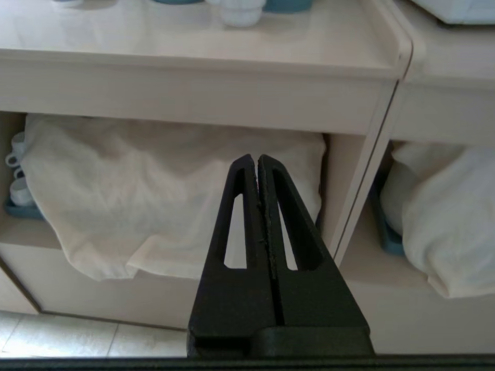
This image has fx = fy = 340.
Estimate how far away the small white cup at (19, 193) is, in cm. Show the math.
True span ≈ 7.1 cm
Edges: (14, 180), (25, 206)
Apparent span = √((25 - 14)² + (206 - 180)²) = 28 px
Depth = focal length · true span / apparent span = 340 · 7.1 / 28 = 86.2 cm
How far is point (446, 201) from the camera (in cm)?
65.6
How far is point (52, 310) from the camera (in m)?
1.075
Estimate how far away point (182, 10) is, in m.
0.565
